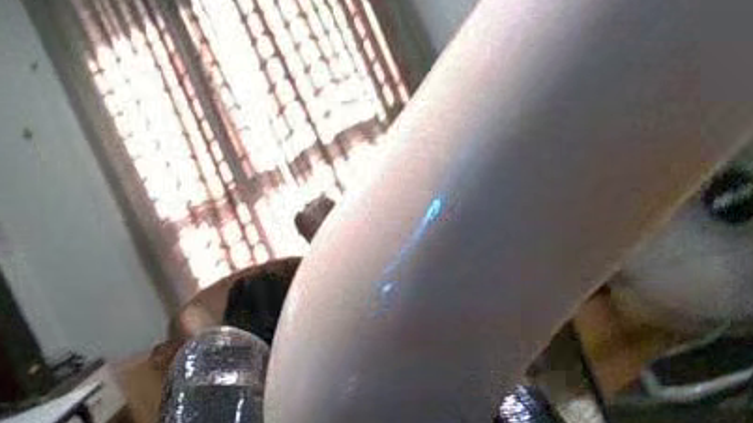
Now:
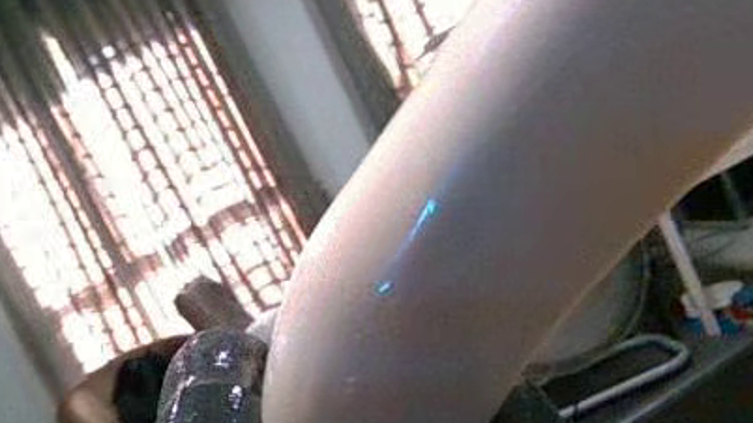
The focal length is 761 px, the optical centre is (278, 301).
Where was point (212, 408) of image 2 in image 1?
on the gripper
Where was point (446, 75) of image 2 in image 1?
on the gripper
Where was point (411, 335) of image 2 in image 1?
moved
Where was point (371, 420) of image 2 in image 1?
moved
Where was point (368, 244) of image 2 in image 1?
moved
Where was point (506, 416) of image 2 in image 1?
on the gripper
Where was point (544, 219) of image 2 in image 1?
on the gripper
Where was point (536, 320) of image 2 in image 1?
on the gripper
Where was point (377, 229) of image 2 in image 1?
moved
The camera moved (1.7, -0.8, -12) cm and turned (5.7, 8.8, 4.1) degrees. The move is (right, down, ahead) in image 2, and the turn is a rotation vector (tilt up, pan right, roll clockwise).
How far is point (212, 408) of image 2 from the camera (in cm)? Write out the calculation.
In image 1: it moves with the camera, so can't triangulate
Depth by eye ≈ 7.6 cm
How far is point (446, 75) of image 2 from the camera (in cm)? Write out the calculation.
In image 1: it moves with the camera, so can't triangulate
Depth by eye ≈ 6.4 cm
